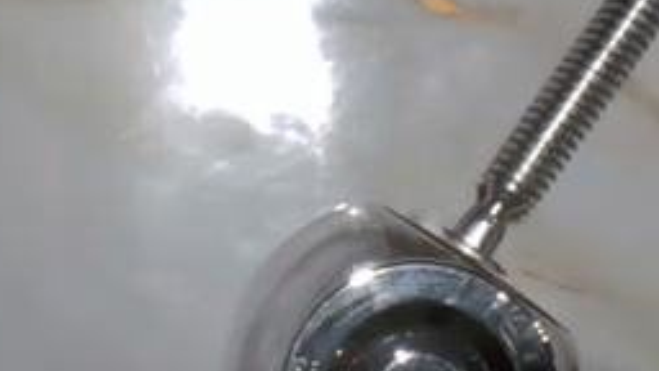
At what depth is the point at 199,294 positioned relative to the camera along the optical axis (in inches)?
11.75

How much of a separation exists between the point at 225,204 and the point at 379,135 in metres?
0.044

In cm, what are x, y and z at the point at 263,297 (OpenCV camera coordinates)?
(-1.7, 2.9, 29.9)

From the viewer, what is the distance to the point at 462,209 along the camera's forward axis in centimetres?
30.2

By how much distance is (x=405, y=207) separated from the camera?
0.990 feet

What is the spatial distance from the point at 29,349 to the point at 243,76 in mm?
89

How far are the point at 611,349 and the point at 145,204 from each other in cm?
12.5

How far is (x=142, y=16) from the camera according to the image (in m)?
0.300

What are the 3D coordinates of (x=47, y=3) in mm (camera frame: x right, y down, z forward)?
(-73, -47, 299)

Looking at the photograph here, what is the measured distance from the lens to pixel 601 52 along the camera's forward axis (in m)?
0.283

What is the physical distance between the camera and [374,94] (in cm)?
30.2

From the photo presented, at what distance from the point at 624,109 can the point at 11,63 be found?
0.159 m

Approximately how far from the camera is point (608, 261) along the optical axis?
303 millimetres

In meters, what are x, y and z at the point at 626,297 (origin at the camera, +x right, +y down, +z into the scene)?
(0.077, 0.029, 0.303)

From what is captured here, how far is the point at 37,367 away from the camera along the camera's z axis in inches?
11.65

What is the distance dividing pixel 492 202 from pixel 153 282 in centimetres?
8.9

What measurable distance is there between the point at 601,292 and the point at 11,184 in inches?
6.07

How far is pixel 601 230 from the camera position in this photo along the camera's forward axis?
30.3 cm
